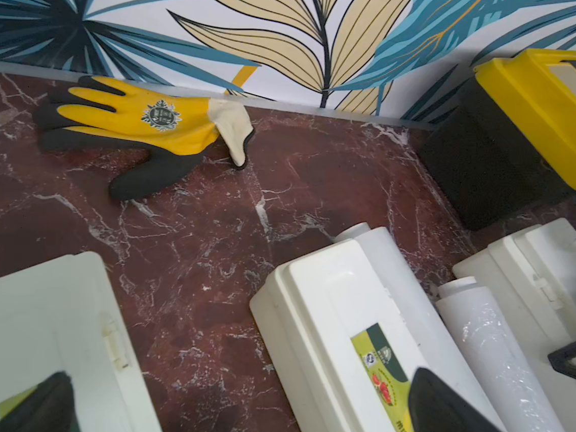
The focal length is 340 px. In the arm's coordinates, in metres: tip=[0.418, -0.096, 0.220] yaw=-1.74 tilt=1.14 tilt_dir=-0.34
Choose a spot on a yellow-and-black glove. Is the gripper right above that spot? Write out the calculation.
Yellow-and-black glove: pixel (107, 112)
Where the gripper would land: (162, 422)
Offset right in the image ~ -0.084 m
Offset up in the image ~ 0.256 m
Image right, in the arm's axes = (cos(yaw), sin(yaw)) = (cos(-1.74), sin(-1.74)) = (-0.168, -0.986)
Image up, in the arm's axes = (-sin(yaw), cos(yaw)) = (0.986, -0.168)
Move = offset right * image right + offset up * image up = -0.084 * (-0.168, -0.986) + 0.256 * (0.986, -0.168) = (0.267, 0.040) m
Goal = tip + move = (0.418, -0.096) + (0.267, 0.040) = (0.685, -0.056) m
Length of the move = sqrt(0.267**2 + 0.040**2) = 0.270 m
Lined up (within 0.02 m)? 0.270 >= 0.02, so no
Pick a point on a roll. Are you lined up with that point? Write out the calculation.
Roll: pixel (431, 336)
Where the gripper would land: (162, 422)
Offset right in the image ~ 0.234 m
Offset up in the image ~ 0.068 m
Image right, in the arm's axes = (cos(yaw), sin(yaw)) = (cos(-1.74), sin(-1.74)) = (-0.168, -0.986)
Image up, in the arm's axes = (-sin(yaw), cos(yaw)) = (0.986, -0.168)
Move = offset right * image right + offset up * image up = 0.234 * (-0.168, -0.986) + 0.068 * (0.986, -0.168) = (0.028, -0.242) m
Goal = tip + move = (0.418, -0.096) + (0.028, -0.242) = (0.446, -0.338) m
Length of the move = sqrt(0.028**2 + (-0.242)**2) = 0.244 m
Lined up (within 0.02 m)? 0.244 >= 0.02, so no
